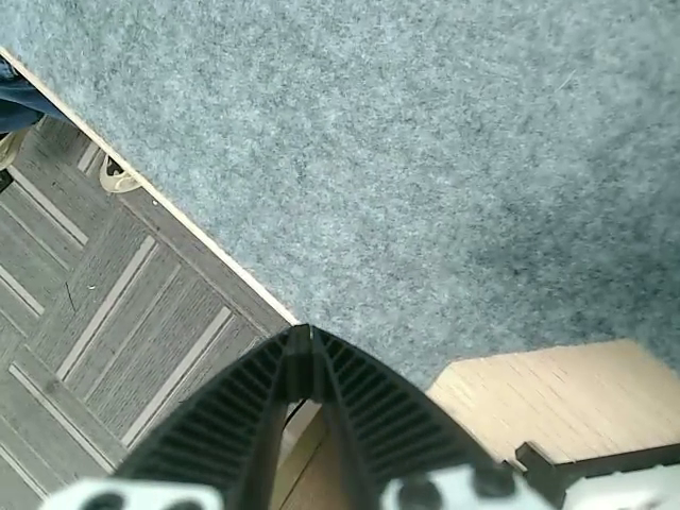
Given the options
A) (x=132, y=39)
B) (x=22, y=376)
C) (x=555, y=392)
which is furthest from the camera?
(x=22, y=376)

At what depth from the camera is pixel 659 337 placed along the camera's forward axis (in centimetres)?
18.8

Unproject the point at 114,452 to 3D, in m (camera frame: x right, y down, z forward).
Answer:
(-0.558, 0.489, 1.200)

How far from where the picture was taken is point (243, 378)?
10.9 cm

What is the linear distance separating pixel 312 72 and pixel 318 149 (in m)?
0.033

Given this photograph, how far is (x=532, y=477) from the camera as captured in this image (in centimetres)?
21.4

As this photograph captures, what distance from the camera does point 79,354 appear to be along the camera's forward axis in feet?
3.857

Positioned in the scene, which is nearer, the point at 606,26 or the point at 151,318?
the point at 606,26

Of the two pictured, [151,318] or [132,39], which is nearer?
[132,39]

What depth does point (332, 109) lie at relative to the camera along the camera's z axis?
0.702ft

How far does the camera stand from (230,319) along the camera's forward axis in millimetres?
1074

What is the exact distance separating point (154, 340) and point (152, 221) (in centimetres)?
27.9

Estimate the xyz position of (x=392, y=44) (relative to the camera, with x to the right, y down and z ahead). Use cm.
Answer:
(2.3, -8.9, 20.2)

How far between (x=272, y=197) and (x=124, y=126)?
8.8 centimetres

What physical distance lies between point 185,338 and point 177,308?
71 mm

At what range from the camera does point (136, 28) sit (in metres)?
0.235

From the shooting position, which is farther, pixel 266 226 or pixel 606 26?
pixel 266 226

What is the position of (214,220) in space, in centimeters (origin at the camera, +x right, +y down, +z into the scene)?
(-6.2, -1.8, 24.1)

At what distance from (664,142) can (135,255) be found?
1.092m

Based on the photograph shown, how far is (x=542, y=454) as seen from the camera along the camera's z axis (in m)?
0.216

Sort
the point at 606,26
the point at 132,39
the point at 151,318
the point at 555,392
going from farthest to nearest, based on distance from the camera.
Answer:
the point at 151,318 → the point at 132,39 → the point at 555,392 → the point at 606,26

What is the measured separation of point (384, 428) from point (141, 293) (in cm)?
112.3

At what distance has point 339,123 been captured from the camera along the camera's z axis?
0.214 meters
